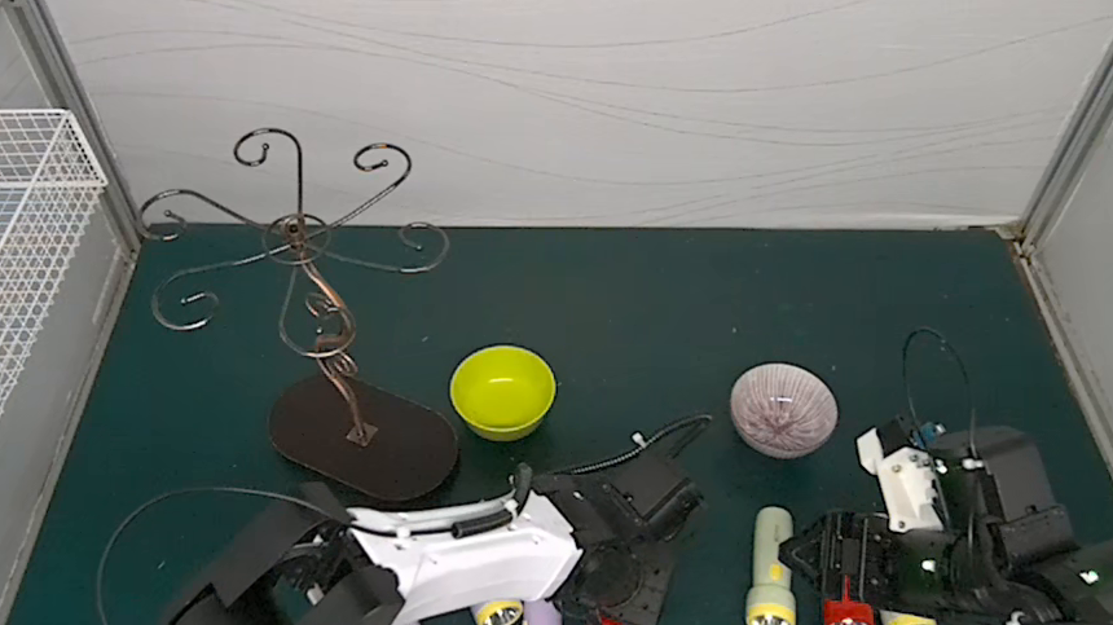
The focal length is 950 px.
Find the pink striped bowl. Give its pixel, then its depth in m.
(784, 412), 1.046 m
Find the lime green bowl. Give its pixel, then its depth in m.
(504, 392), 1.052 m
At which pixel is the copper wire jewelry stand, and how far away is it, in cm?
(316, 425), 101.9 cm
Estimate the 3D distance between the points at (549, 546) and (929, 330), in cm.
71.1
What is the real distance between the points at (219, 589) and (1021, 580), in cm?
46.9
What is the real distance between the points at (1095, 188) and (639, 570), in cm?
79.2
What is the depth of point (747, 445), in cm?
99.6
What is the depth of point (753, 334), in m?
1.144
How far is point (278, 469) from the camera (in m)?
1.012
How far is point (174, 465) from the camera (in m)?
1.017
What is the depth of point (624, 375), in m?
1.031
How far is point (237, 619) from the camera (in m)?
0.501
